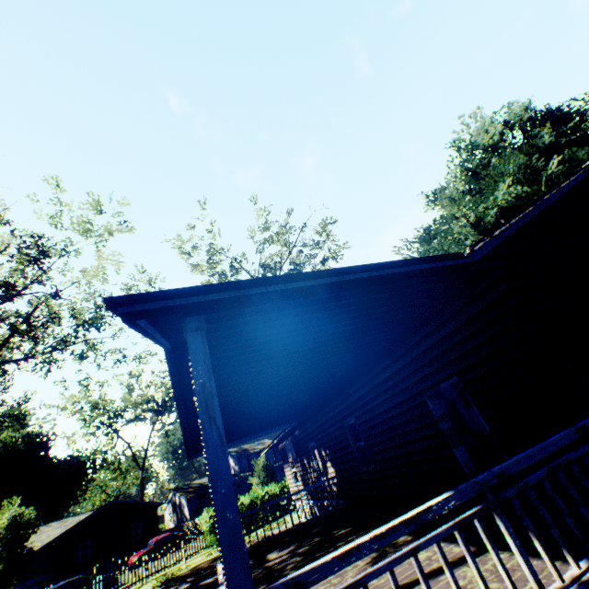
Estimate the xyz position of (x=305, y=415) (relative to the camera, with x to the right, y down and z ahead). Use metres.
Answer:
(0.45, 5.16, 12.55)

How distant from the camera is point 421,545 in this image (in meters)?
2.61

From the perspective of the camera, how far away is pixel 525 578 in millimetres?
3197

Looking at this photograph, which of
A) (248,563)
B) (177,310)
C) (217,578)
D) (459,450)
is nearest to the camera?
(248,563)

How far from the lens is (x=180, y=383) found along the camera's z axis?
30.0ft

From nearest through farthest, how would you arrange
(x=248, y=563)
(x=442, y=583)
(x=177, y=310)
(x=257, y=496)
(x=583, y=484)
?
(x=248, y=563)
(x=177, y=310)
(x=583, y=484)
(x=442, y=583)
(x=257, y=496)

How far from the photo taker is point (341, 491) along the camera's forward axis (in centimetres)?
1212

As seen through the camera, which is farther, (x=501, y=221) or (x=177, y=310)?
(x=501, y=221)

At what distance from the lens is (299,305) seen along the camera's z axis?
12.7 feet

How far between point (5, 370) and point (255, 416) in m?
15.2

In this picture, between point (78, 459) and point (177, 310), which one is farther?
point (78, 459)

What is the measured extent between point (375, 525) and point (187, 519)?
168ft

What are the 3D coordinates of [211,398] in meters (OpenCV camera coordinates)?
(-0.80, 1.01, 2.84)

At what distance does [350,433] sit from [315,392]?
3.10 metres

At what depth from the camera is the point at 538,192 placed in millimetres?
22328

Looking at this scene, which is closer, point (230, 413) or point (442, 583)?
point (442, 583)

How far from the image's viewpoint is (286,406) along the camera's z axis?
9.45 m

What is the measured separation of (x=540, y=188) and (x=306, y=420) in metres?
24.7

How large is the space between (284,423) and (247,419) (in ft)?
13.3

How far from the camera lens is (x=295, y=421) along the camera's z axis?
13.1 meters

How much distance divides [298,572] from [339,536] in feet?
22.0

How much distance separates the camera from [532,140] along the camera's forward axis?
30156mm

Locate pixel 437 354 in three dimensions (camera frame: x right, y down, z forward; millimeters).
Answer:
(3124, 1316, 6430)
